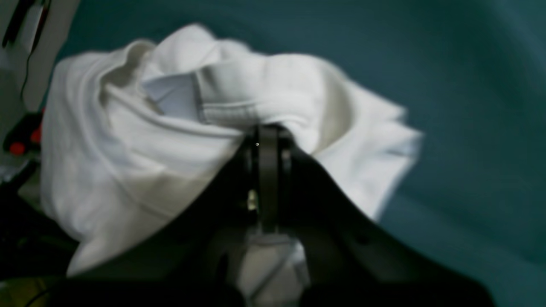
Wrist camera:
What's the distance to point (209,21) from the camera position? Approximately 7.9 in
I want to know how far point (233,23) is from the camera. Approximately 7.4 in
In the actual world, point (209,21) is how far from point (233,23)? Approximately 1.1 in
